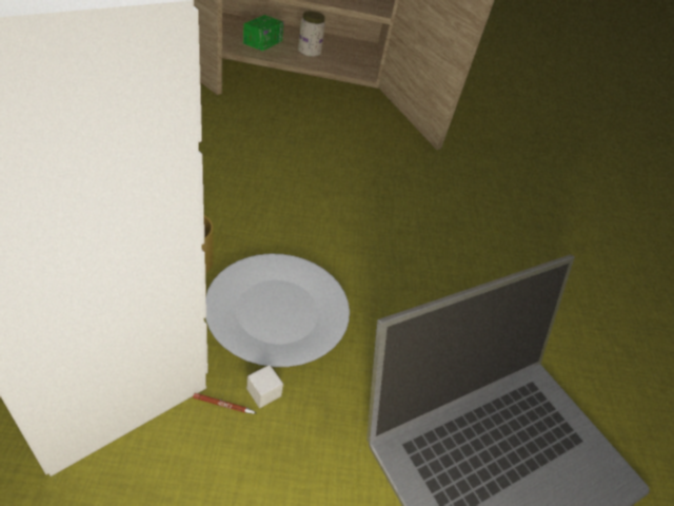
- How far back from the lens is the plate located at (x=276, y=310) (mm)?
= 848
- Would point (x=40, y=207) be more than 800 millimeters from the camera in this shot?
= No.
- How far away from the viewer does the laptop located at (x=487, y=404) sit (mm)?
= 773
- From where this photo was taken, how far away is point (x=214, y=322) (mm)?
= 795
